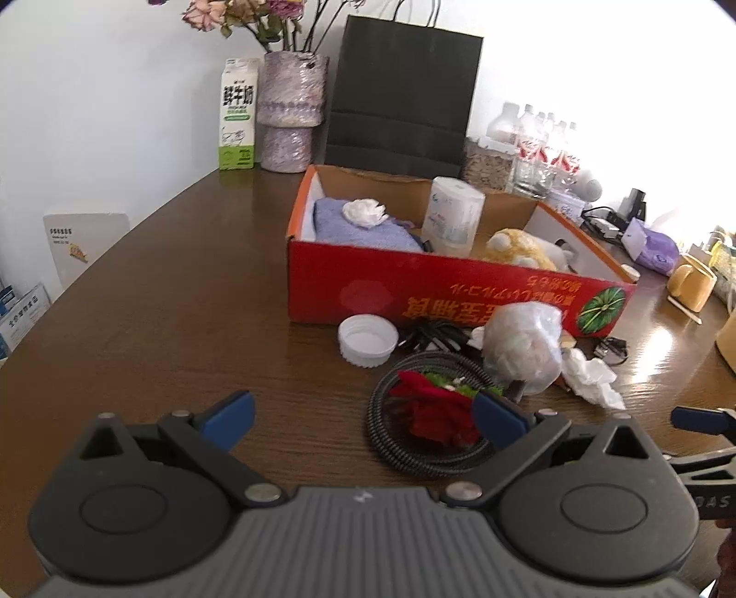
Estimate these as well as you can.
The 3D distance between point 326,296 and point 277,230 comes to 0.194 m.
The Euclidean distance from point 244,25 to point 419,270 measures 0.569 m.
From the viewpoint of this photo, point 377,26 is 0.465 m away.
